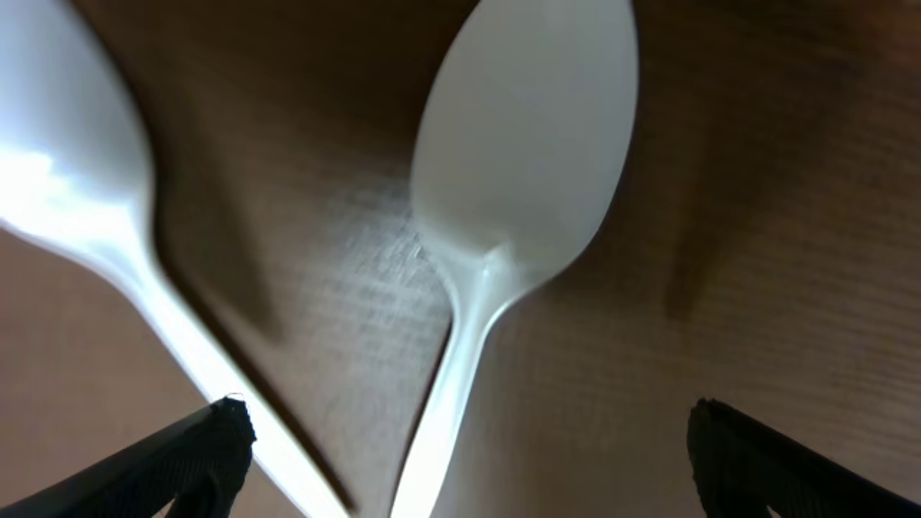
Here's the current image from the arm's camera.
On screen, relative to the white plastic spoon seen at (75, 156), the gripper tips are lower.
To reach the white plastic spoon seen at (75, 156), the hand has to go left.
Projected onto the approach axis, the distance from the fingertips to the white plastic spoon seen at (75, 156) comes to 0.5in.
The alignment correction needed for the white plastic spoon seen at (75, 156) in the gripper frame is 2.7in left and 2.1in up.
